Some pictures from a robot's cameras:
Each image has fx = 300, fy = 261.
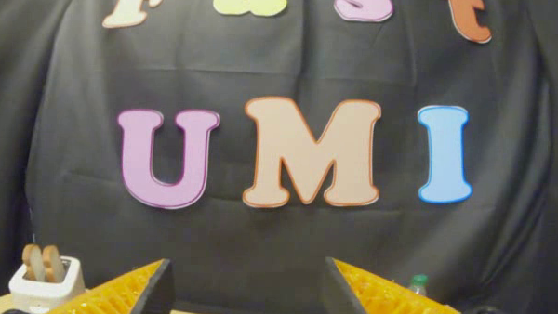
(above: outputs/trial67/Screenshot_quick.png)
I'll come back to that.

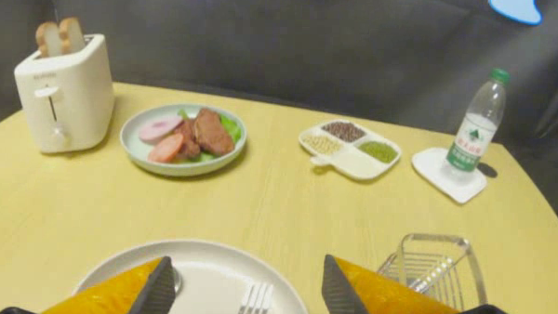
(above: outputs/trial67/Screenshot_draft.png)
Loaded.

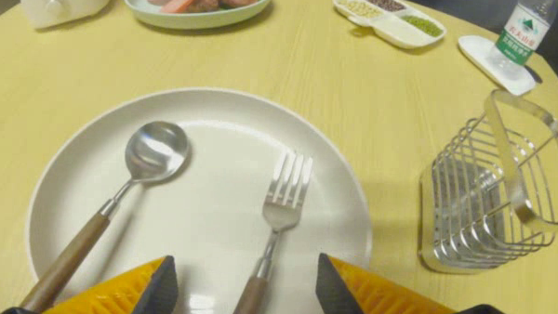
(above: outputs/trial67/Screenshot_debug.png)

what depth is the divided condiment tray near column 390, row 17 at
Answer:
Around 16.2 in.
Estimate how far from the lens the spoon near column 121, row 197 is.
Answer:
6.8 in.
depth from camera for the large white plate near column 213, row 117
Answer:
I'd estimate 9.2 in.
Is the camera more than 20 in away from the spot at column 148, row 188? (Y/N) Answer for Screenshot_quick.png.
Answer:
Y
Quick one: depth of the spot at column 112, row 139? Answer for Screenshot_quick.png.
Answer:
The camera is 32.5 in from the spot at column 112, row 139.
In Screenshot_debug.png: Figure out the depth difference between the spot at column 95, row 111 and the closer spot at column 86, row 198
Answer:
The spot at column 95, row 111 is 2.5 in farther back.
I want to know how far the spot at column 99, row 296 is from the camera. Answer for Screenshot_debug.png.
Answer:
Depth: 3.7 in.
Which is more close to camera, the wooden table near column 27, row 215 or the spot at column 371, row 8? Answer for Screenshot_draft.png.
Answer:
Looks like the wooden table near column 27, row 215.
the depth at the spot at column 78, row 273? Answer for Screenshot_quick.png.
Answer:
Around 19.1 in.
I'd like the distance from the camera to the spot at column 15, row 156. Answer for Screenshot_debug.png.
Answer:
Maybe 7.8 in.
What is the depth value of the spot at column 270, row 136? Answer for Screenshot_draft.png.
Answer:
About 23.3 in from the camera.
